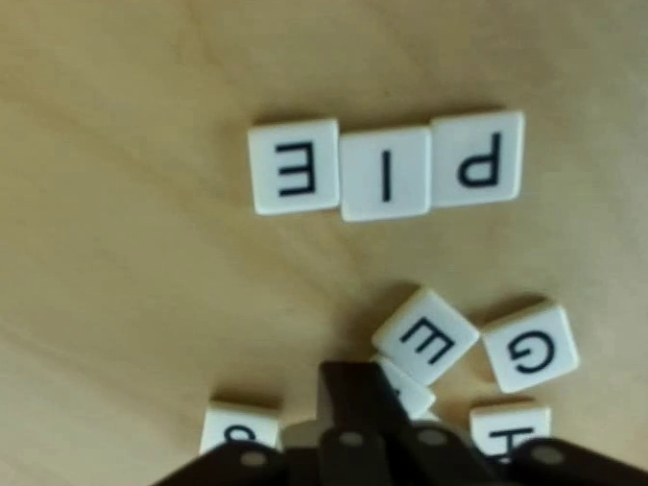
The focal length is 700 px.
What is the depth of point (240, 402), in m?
0.178
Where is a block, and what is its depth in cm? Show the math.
Location: (294, 148)
Endpoints: (292, 123), (300, 212)
Apparent span = √((300 − 292)² + (212 − 123)²) = 89 px
True span ≈ 1.9 cm
Depth = focal length × true span / apparent span = 700 × 1.9 / 89 = 14.9 cm
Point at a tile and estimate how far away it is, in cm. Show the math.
Location: (383, 156)
Endpoints: (385, 129), (386, 219)
Apparent span = √((386 − 385)² + (219 − 129)²) = 90 px
True span ≈ 1.9 cm
Depth = focal length × true span / apparent span = 700 × 1.9 / 90 = 14.8 cm
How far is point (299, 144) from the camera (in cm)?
14.6
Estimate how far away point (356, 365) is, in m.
0.163
